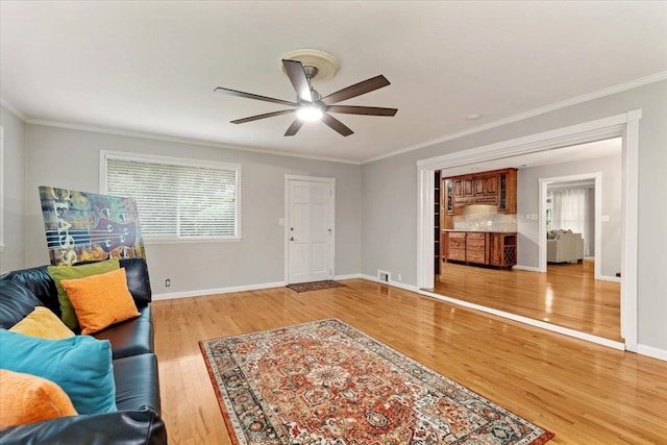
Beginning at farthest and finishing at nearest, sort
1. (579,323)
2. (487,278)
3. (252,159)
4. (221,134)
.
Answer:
1. (487,278)
2. (252,159)
3. (221,134)
4. (579,323)

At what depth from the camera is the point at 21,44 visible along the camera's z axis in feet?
7.36

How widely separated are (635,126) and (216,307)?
16.7 ft

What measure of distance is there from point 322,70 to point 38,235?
415 centimetres

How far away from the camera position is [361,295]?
5.00m

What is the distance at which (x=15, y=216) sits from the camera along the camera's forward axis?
358 centimetres

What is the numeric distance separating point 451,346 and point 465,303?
1617mm

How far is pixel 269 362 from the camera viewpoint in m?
2.63

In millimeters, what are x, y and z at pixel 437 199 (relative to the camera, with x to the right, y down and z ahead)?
(2024, -447, 5992)

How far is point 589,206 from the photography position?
9500 millimetres

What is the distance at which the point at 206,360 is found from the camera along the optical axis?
269cm

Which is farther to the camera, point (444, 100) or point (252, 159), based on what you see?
point (252, 159)

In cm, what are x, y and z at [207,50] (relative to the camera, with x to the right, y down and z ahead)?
(-95, -130, 232)

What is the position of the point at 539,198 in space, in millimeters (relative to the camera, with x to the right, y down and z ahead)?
(4923, -573, 7344)

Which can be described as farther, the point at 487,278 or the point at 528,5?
the point at 487,278

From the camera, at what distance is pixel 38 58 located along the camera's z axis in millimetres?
2455

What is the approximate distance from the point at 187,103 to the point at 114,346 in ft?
8.27

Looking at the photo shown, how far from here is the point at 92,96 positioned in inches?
125

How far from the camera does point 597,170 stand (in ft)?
21.1

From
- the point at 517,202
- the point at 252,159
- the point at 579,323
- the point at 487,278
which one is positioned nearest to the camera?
the point at 579,323

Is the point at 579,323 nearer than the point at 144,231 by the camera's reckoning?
Yes

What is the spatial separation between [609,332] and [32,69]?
6.01 meters

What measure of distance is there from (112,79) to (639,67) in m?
4.58
